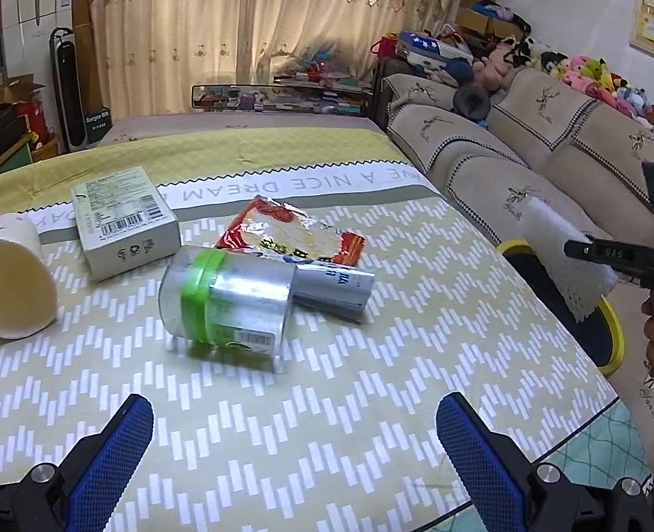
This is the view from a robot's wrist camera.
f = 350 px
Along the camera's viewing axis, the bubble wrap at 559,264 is 33.2 centimetres out.
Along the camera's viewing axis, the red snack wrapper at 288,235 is 27.8 centimetres out.
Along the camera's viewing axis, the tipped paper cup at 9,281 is 15.0 centimetres out.
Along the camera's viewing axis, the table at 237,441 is 15.7 centimetres out.
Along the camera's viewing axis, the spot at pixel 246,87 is 229.2 centimetres out.
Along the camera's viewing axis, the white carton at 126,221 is 22.9 centimetres out.
